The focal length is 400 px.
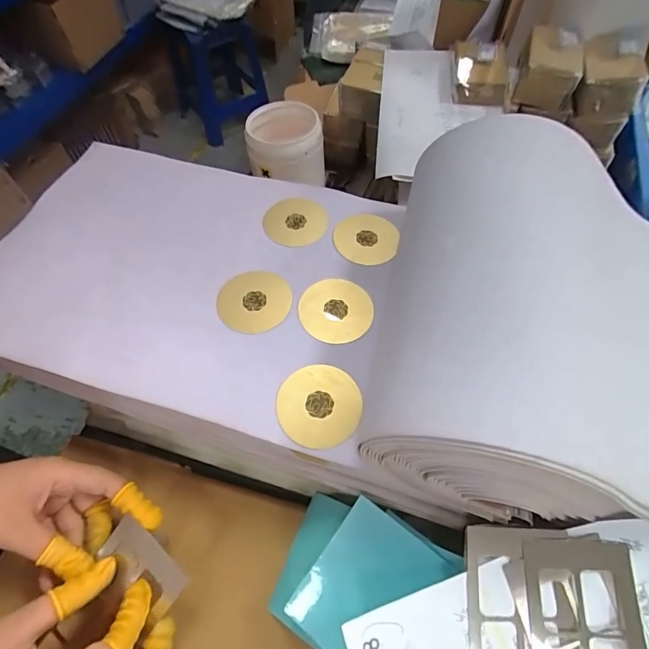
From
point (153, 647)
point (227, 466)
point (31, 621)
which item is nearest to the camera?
point (31, 621)

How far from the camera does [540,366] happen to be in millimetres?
499

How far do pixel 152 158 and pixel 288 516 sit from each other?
0.388 m

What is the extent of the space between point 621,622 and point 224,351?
0.307m

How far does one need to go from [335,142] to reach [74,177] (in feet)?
1.106

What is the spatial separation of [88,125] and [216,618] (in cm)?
178.6

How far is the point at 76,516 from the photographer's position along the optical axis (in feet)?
1.002

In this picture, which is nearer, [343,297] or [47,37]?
[343,297]

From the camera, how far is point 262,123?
514 mm

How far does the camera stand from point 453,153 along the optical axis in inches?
12.55

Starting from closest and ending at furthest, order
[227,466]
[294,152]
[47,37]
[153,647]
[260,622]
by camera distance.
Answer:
1. [153,647]
2. [260,622]
3. [227,466]
4. [294,152]
5. [47,37]

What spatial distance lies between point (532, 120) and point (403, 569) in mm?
322

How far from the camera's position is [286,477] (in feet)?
1.097

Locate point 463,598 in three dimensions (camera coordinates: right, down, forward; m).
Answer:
(0.083, 0.164, 0.236)

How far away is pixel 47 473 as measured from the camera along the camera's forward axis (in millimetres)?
282

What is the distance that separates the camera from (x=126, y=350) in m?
0.303

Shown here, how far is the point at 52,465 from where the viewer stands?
0.286 meters

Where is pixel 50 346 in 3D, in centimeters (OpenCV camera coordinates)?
(-21.0, 1.7, 30.3)

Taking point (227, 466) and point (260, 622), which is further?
point (227, 466)

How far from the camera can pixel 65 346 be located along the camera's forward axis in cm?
30.4

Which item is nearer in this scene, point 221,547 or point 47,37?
point 221,547

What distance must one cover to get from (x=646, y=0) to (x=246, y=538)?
0.668 m

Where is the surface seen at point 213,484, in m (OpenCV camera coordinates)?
(-0.099, 0.142, 0.352)
